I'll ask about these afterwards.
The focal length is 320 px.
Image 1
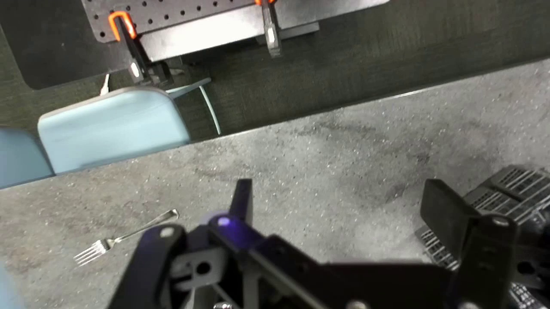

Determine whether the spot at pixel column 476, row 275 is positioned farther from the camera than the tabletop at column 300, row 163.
nope
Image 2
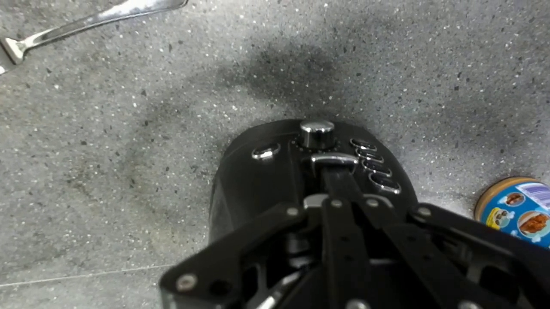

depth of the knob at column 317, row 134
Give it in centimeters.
19.8 centimeters
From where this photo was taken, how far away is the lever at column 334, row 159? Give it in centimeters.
18.0 centimeters
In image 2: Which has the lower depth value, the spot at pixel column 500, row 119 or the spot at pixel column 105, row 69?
the spot at pixel column 105, row 69
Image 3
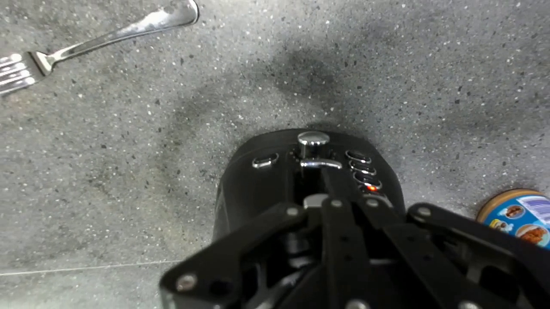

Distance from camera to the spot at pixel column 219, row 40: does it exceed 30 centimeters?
nope
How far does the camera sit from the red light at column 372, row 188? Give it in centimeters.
20.8 centimeters
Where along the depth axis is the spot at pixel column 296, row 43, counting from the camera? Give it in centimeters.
25.4 centimeters
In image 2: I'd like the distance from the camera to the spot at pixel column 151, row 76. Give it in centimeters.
24.8 centimeters
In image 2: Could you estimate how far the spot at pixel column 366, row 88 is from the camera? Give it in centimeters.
26.8 centimeters
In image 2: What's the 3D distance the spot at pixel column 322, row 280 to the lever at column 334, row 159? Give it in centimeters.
10.0 centimeters
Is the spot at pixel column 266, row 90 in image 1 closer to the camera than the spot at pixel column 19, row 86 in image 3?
nope
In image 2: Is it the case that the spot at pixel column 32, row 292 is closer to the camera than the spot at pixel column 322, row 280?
nope
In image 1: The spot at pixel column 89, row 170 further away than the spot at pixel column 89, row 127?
nope
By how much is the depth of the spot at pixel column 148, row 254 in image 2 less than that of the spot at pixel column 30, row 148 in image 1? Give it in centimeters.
51.8 centimeters
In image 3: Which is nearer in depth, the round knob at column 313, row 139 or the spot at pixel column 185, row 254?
the round knob at column 313, row 139
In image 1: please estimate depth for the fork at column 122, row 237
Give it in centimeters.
56.1 centimeters
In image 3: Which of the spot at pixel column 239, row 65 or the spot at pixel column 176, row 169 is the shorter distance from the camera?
the spot at pixel column 239, row 65
